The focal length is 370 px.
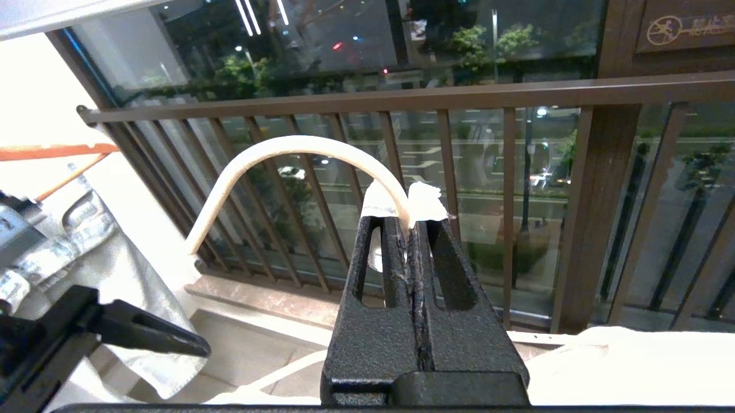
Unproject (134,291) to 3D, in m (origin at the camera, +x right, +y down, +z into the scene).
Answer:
(-0.656, 0.239, 1.030)

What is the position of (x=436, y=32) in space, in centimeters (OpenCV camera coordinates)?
(11.8, -31.2, 66.7)

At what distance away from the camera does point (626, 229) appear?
77.3cm

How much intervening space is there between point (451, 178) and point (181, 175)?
98.6cm

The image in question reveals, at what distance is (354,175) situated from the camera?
1021mm

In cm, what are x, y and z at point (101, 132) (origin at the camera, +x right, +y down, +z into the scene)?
(-91.6, -25.2, 126.2)

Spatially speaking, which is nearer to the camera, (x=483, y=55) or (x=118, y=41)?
(x=483, y=55)

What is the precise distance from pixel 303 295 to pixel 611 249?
1.11 metres

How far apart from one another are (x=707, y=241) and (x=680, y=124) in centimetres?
29.0

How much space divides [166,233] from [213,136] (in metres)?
0.76

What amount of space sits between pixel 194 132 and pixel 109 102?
353mm

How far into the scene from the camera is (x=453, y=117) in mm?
747

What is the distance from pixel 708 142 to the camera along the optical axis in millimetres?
603

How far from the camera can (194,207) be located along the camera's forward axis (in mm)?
1444

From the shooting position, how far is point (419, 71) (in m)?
0.72

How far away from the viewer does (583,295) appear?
0.93m

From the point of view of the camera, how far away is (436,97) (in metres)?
0.68

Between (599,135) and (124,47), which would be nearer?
(599,135)

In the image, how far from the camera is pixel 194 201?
142.4cm

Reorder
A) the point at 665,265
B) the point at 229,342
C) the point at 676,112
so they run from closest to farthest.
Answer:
the point at 676,112 < the point at 665,265 < the point at 229,342

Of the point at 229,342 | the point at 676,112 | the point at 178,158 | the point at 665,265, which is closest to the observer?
the point at 676,112

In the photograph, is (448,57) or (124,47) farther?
(124,47)

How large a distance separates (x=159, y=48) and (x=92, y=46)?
29.0cm
